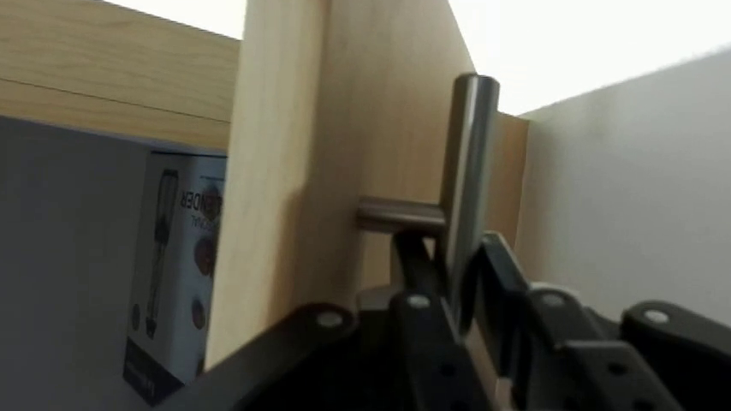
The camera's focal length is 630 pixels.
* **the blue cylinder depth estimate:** not in the image
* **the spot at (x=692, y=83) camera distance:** 46.6 centimeters
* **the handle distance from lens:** 15.8 centimeters
